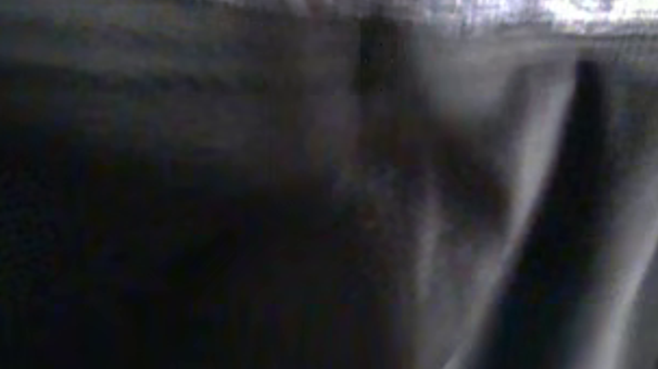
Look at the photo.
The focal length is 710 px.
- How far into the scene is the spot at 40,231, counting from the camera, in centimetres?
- Roughly 9.8 cm.
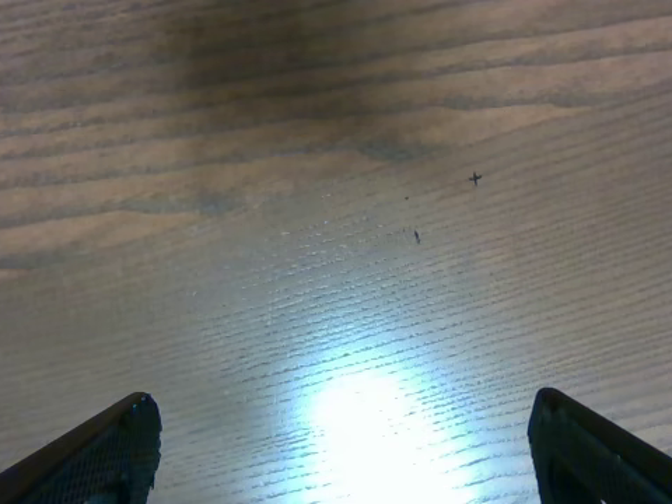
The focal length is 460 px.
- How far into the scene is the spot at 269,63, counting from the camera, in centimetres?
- Roughly 20.1 cm.
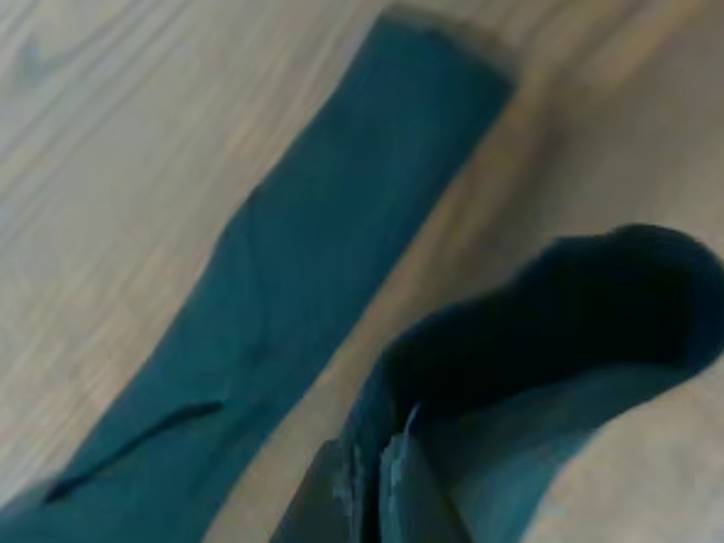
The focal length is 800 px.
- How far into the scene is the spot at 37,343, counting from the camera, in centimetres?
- Roughly 42.3 cm.
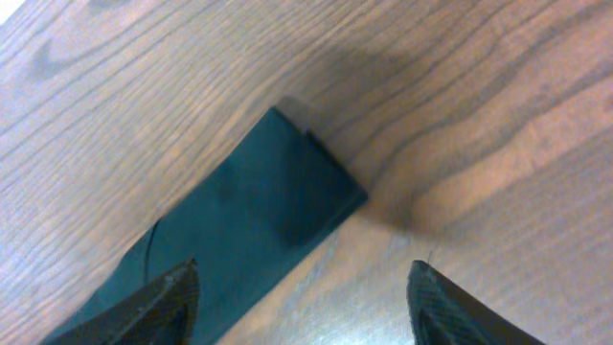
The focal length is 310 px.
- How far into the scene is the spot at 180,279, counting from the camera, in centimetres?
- Roughly 8.0 cm.
